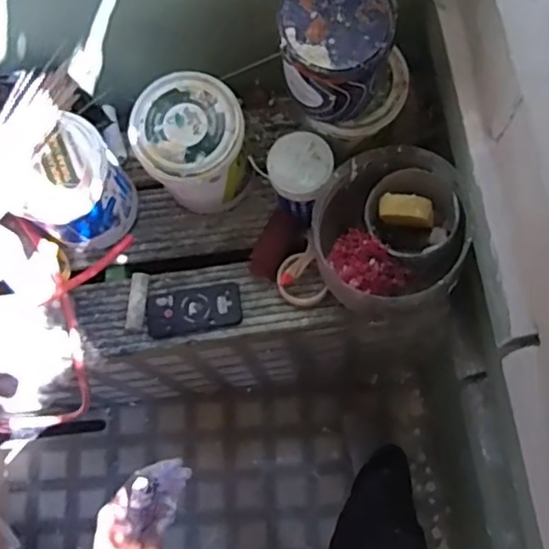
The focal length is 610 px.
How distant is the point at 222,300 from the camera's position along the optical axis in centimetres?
110.1

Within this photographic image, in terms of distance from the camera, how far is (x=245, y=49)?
1.12m

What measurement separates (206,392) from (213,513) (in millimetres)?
295

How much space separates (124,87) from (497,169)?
0.66m

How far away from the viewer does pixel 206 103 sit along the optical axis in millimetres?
1001

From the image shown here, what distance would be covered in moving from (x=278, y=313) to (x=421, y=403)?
0.62m

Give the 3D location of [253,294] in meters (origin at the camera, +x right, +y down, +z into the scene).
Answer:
(-0.037, 0.037, 1.108)

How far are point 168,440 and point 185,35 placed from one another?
977 mm

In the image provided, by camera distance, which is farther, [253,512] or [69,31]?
[253,512]

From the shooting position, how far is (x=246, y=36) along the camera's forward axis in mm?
1089

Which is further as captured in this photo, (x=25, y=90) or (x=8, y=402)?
(x=8, y=402)

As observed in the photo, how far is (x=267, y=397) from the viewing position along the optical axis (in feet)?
5.17

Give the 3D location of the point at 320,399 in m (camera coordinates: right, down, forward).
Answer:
(0.118, 0.319, 1.542)

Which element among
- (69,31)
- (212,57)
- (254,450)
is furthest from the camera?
(254,450)

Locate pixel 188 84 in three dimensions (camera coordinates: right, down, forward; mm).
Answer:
(-136, -301, 1007)

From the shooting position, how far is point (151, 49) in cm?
107.4

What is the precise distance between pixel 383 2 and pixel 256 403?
3.426 ft

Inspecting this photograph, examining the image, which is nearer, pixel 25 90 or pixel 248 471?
pixel 25 90

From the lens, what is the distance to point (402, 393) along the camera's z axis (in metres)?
1.53

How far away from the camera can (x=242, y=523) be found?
147.6 centimetres

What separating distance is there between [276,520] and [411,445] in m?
0.38

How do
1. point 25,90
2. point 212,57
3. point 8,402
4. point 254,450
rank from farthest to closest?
point 254,450 → point 8,402 → point 212,57 → point 25,90

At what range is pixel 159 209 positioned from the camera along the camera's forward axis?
1182mm
